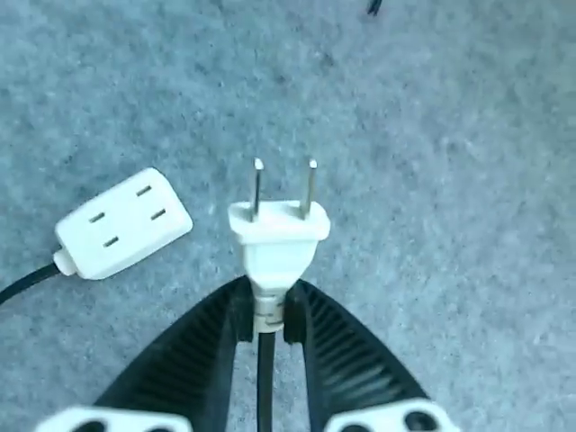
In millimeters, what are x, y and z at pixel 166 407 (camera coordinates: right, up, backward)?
(-26, -37, -79)

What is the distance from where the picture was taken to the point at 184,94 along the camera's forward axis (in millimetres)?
187

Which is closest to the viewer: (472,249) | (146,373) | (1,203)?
(146,373)

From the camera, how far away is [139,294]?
0.615 feet

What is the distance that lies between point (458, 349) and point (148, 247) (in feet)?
0.522

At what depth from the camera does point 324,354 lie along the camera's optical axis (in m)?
0.095

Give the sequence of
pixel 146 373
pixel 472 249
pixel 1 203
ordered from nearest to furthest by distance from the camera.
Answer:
1. pixel 146 373
2. pixel 1 203
3. pixel 472 249

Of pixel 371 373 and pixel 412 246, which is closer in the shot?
pixel 371 373

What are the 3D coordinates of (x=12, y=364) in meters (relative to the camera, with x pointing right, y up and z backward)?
(-0.128, -0.066, -0.181)

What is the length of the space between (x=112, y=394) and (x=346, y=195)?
0.460 ft

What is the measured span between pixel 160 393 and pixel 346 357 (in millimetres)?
41

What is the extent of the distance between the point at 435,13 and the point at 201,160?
5.34 inches

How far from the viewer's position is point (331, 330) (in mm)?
103

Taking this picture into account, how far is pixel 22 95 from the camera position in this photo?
179mm

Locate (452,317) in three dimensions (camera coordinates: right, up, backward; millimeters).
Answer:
(78, -51, -208)

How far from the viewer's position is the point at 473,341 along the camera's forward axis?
0.209 meters

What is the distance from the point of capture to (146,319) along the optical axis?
0.617 feet

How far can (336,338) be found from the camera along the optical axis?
100 mm

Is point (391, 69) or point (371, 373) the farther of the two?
point (391, 69)

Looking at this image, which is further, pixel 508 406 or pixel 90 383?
pixel 508 406

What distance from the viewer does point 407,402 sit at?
3.18 inches

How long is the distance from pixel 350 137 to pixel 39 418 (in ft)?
0.636

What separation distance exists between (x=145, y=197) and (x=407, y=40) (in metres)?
0.145
